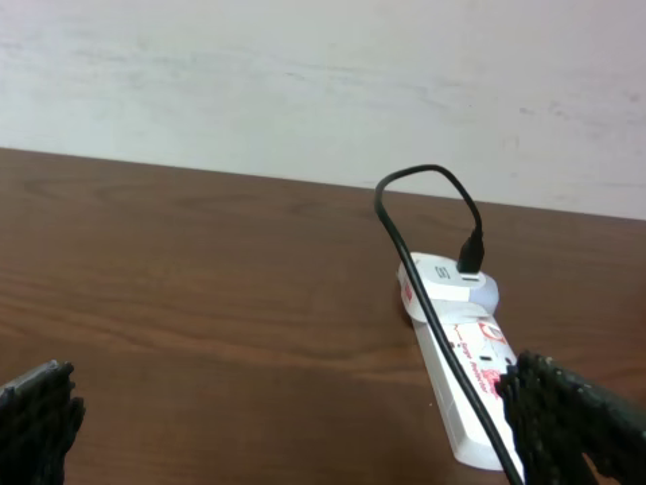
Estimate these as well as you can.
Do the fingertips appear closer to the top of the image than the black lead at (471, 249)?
no
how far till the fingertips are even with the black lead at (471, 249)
24.1 centimetres
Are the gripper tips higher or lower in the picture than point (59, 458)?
higher
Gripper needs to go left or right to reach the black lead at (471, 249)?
right
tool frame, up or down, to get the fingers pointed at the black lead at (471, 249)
down
